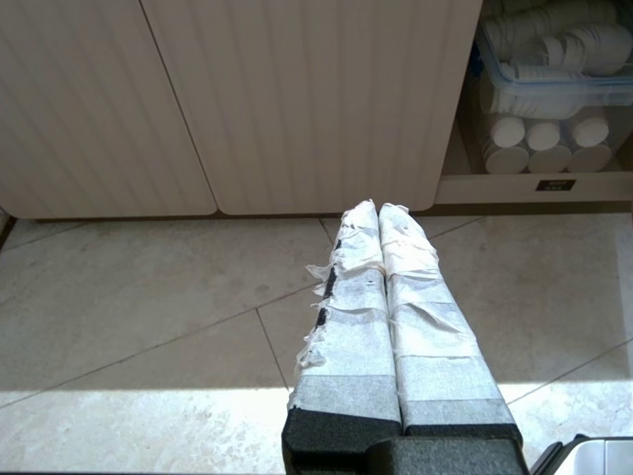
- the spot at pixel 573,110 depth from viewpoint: 28.9 inches.
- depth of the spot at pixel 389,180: 32.2 inches.
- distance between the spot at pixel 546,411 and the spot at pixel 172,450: 23.6 inches.
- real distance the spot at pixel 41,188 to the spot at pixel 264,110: 18.5 inches.
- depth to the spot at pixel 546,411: 27.2 inches.
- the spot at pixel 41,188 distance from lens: 33.5 inches.
